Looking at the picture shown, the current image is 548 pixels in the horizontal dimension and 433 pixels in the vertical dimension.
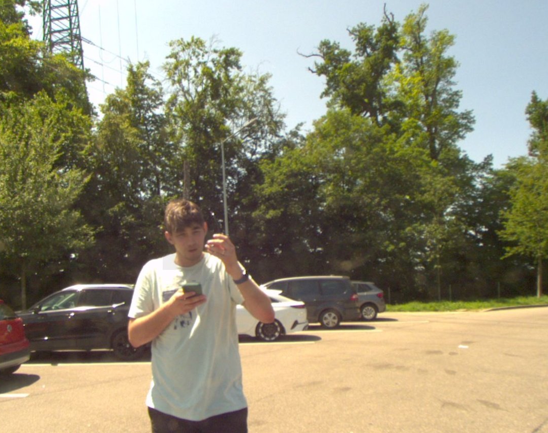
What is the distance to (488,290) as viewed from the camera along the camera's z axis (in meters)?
36.5

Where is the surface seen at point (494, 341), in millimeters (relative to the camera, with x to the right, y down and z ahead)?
(5559, 3213, 12040)

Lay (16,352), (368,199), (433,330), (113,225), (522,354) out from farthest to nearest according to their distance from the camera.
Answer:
(368,199)
(113,225)
(433,330)
(522,354)
(16,352)

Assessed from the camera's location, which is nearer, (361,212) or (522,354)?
(522,354)

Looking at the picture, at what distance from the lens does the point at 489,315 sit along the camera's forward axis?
19.9 metres

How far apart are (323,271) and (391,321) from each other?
12.0 metres

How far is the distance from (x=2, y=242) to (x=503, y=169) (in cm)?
4282

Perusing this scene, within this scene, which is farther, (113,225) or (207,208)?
(207,208)

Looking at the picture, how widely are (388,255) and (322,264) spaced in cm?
490

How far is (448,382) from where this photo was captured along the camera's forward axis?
24.2ft

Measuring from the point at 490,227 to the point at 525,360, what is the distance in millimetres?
28870

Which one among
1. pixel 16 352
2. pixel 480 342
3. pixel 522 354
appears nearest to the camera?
pixel 16 352

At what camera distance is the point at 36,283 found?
21.2 metres

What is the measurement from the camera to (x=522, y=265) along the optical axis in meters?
38.0

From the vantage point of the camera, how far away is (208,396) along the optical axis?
192cm

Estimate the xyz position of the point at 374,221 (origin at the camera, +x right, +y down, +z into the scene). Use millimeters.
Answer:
(5710, 407, 27876)

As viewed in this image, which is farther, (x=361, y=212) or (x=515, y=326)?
(x=361, y=212)

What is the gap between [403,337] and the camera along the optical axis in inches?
513

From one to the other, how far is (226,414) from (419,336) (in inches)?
490

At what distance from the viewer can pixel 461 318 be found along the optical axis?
60.8 feet

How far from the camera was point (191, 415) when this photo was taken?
1.86 m

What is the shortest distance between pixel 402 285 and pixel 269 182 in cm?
1329

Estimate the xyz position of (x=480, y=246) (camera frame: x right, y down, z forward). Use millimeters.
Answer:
(15596, 2525, 37402)
